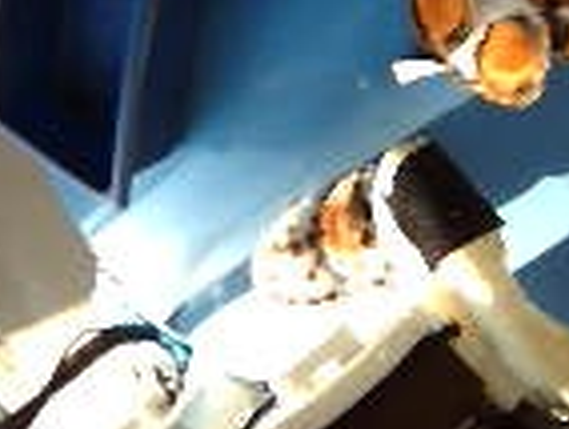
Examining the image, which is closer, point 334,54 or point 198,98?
point 334,54

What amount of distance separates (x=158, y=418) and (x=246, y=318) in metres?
0.57

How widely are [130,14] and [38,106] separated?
177mm

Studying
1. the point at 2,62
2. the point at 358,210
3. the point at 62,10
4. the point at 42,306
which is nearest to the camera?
the point at 358,210

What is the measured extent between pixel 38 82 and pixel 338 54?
35.0 centimetres

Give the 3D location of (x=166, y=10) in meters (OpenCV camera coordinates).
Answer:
(-0.080, -0.143, 0.172)

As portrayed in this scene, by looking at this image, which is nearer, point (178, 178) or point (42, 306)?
point (178, 178)

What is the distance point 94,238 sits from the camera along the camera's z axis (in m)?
0.40

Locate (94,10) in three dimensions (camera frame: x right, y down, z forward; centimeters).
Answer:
(-20.7, -22.2, 24.2)

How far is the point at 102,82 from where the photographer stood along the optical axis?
278 millimetres

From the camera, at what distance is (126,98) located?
17.2cm

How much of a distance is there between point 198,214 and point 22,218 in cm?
235.0

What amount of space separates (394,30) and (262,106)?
12.3cm

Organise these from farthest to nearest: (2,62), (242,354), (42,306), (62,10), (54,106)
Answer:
(42,306), (242,354), (54,106), (62,10), (2,62)

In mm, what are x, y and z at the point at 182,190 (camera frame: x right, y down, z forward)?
(-107, -23, 310)

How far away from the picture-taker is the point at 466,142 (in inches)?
8.48

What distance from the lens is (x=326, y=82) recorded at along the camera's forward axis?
225mm

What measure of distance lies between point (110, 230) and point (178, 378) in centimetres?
33.9

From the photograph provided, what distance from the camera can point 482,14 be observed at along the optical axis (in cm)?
11.8

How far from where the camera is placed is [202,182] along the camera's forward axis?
0.978 feet

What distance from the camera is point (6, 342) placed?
10.897 ft

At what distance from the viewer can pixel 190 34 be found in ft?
0.73

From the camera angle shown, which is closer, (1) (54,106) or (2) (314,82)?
(2) (314,82)
